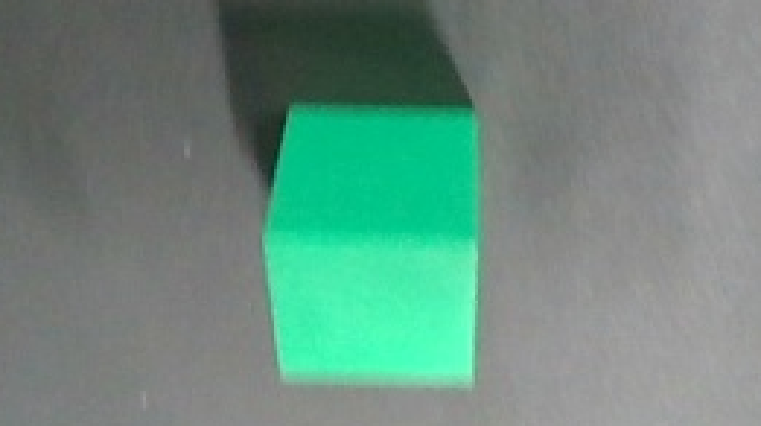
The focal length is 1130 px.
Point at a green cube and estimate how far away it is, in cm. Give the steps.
Location: (371, 231)
Edge pixels: (371, 106), (371, 383)
Size in the image = 383 - 106 = 277 px
True size ≈ 4.9 cm
Distance = focal length * true size / size in the image = 1130 * 4.9 / 277 = 20.0 cm
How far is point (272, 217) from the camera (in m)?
0.187
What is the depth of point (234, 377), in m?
0.253
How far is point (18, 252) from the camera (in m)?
0.230
